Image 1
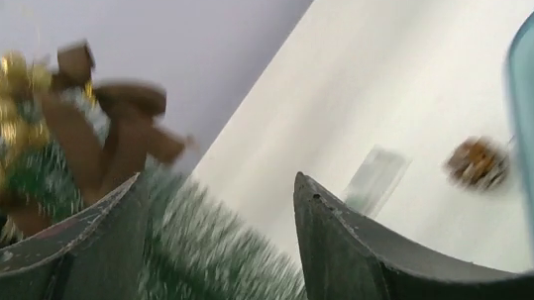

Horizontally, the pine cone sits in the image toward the right.
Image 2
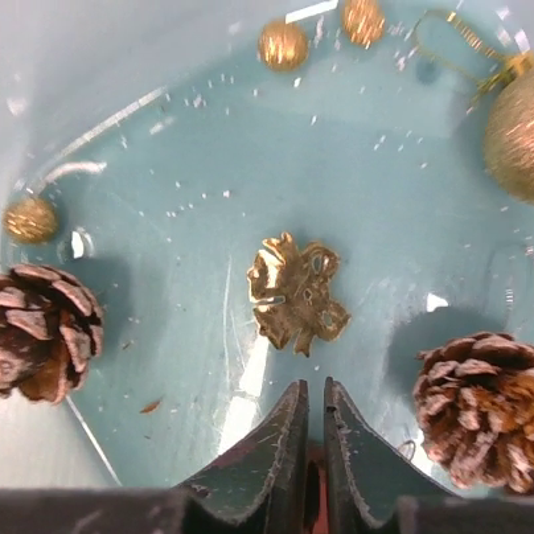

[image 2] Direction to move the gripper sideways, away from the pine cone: right.
